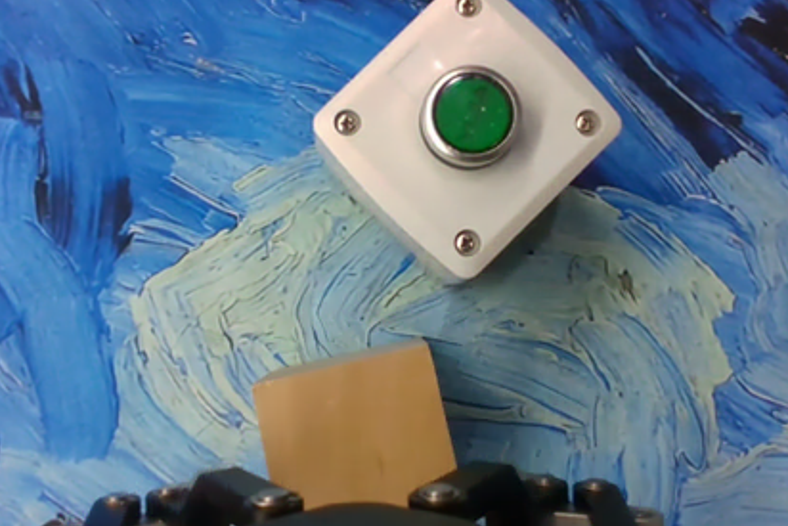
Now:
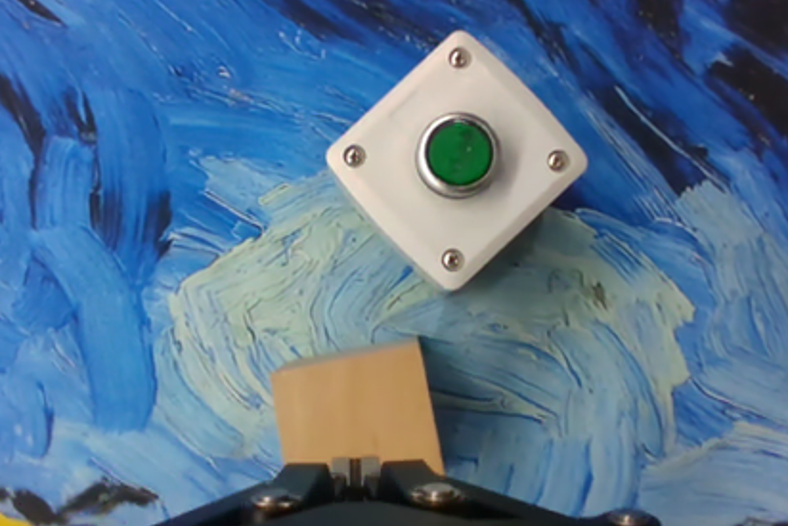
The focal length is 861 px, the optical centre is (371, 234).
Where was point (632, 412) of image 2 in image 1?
[669, 417]
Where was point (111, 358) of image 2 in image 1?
[65, 373]
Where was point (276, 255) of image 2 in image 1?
[255, 248]
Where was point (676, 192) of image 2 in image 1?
[708, 165]
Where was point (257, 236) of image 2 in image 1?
[232, 226]
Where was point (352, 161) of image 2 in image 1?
[345, 129]
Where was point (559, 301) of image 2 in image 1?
[581, 292]
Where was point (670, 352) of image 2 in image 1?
[709, 348]
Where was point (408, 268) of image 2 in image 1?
[409, 259]
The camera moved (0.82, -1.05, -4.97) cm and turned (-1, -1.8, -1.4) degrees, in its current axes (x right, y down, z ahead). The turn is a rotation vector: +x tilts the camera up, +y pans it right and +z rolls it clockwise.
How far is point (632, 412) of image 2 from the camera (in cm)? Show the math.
Same point in image 1: (669, 417)
Lens distortion: small
With the camera's turn undone = (669, 417) rotated by (1, 1.8, 1.4) degrees = (694, 411)
Parallax in x = 694 - 632 = 62 px
Pixels from centre = 694 - 371 = 323 px
Depth = (focal length × move right - pixels from centre × move ahead) / parallax = (861 × 0.82 - 323 × (-4.97)) / 62 = (706.02 - (-1605.31)) / 62 = 2311.33 / 62 = 37.3 cm
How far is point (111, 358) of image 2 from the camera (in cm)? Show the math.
Same point in image 1: (65, 373)
Lens distortion: small
With the camera's turn undone = (65, 373) rotated by (1, 1.8, 1.4) degrees = (93, 349)
Parallax in x = 93 - 111 = -18 px
Pixels from centre = 93 - 371 = -278 px
Depth = (focal length × move right - pixels from centre × move ahead) / parallax = (861 × 0.82 - (-278) × (-4.97)) / (-18) = (706.02 - 1381.66) / (-18) = -675.64 / (-18) = 37.5 cm
